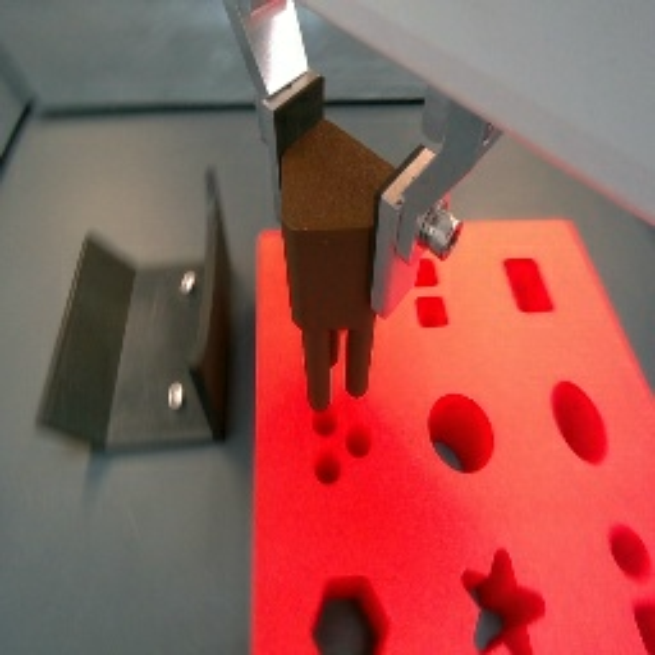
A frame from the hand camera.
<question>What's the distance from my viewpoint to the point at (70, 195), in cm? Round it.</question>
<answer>Approximately 37 cm.</answer>
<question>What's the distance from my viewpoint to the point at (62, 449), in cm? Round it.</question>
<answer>Approximately 26 cm.</answer>
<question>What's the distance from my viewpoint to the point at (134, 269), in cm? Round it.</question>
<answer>Approximately 32 cm.</answer>
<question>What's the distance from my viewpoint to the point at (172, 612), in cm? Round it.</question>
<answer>Approximately 22 cm.</answer>
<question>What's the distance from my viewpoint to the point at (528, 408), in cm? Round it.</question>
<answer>Approximately 23 cm.</answer>
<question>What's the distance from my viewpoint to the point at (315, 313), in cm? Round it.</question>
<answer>Approximately 15 cm.</answer>
